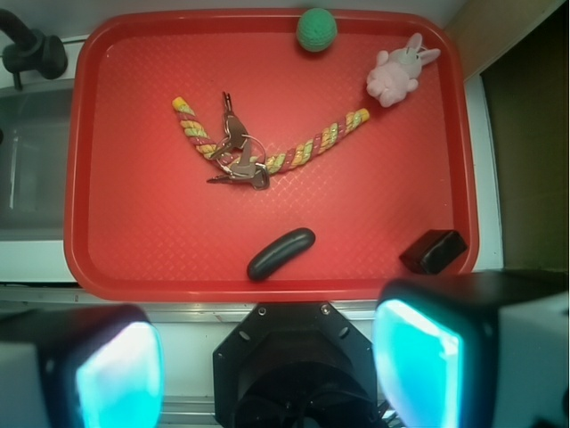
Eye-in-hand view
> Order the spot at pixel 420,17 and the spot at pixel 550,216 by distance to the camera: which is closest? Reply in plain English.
Of the spot at pixel 420,17 and the spot at pixel 550,216, the one in front from the camera's view is the spot at pixel 550,216.
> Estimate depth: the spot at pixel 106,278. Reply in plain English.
The spot at pixel 106,278 sits 29.1cm from the camera.
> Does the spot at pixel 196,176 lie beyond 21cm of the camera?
yes
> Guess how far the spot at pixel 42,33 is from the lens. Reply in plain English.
The spot at pixel 42,33 has a depth from the camera of 28.4cm.
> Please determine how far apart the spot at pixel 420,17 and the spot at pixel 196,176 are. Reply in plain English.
A string stretched from the spot at pixel 420,17 to the spot at pixel 196,176 would measure 29.8cm.
